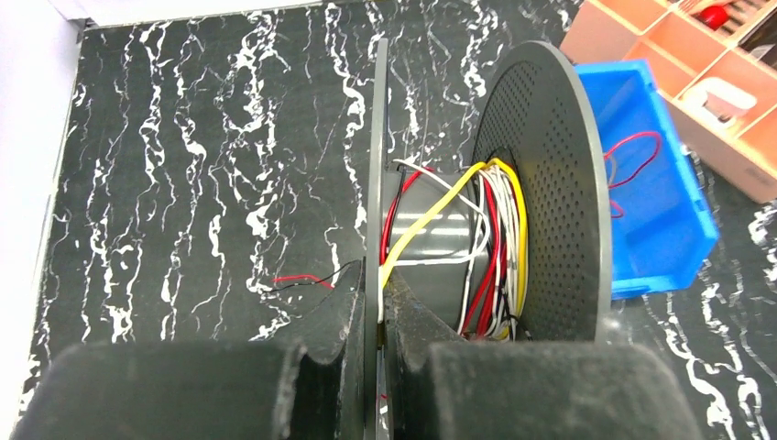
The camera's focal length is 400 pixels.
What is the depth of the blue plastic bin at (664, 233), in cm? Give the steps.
Physical size ≈ 24.1 cm
Opposite edges: (633, 61), (669, 289)
Apparent size = √((669 − 633)² + (289 − 61)²) = 231 px
Depth = focal length × physical size ÷ apparent size = 400 × 24.1 ÷ 231 = 41.7 cm
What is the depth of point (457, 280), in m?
0.161
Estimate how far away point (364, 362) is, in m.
0.101
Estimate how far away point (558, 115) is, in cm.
13.4
